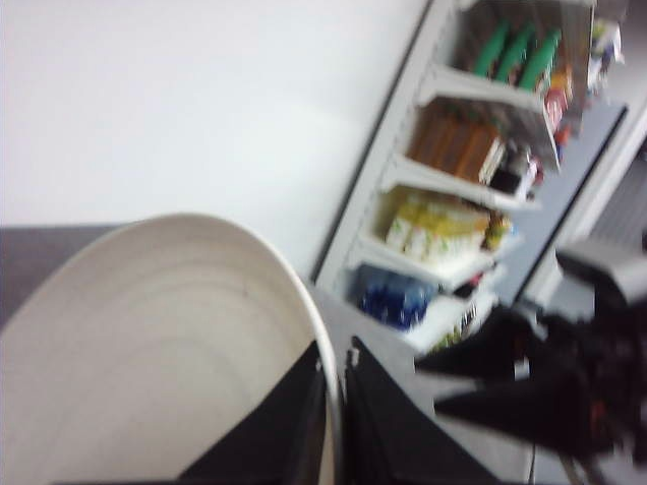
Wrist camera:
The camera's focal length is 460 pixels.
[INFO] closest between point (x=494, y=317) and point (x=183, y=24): point (x=494, y=317)
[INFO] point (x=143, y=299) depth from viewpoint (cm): 18.1
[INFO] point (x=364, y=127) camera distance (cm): 146.2
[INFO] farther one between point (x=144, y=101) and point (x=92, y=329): point (x=144, y=101)
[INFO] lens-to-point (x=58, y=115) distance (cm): 68.7
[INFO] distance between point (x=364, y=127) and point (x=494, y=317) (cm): 118.2
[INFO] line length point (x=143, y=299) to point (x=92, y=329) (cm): 2.5
